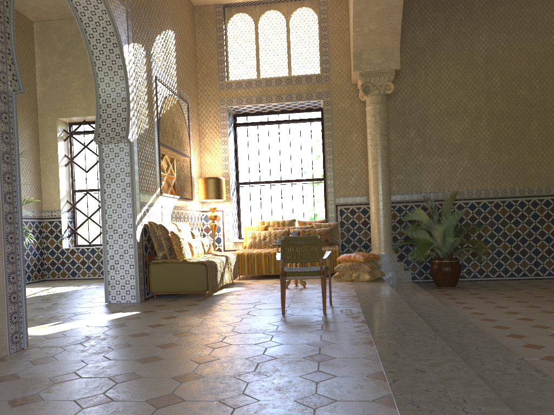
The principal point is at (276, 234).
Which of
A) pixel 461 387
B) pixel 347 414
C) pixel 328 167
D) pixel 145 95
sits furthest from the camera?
pixel 328 167

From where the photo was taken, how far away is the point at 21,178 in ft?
45.5

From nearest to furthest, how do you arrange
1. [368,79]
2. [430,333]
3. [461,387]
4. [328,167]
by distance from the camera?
1. [461,387]
2. [430,333]
3. [368,79]
4. [328,167]

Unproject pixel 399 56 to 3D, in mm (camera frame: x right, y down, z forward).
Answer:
(3173, -4609, 12405)

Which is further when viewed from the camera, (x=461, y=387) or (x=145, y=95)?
(x=145, y=95)

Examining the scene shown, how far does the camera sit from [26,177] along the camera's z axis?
14070 mm

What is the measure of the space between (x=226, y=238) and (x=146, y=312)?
612 centimetres

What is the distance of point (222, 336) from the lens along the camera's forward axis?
237 inches

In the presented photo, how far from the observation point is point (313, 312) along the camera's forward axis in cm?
749

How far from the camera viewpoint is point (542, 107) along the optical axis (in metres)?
13.1

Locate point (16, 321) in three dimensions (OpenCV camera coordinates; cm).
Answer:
(-310, 104, 570)

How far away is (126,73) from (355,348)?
6.87 metres

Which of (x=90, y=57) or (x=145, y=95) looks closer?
(x=90, y=57)

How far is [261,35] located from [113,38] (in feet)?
20.8

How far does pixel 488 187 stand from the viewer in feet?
43.6

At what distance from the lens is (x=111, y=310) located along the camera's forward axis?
8.45m

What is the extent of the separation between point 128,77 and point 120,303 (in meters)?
4.36

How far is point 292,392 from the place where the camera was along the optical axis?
3.92 meters

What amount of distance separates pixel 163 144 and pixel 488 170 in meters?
8.79

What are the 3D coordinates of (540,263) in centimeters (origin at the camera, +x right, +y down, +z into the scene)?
(725, 82, 1316)

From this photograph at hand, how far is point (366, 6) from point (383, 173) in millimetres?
4128

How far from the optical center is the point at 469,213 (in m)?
13.4
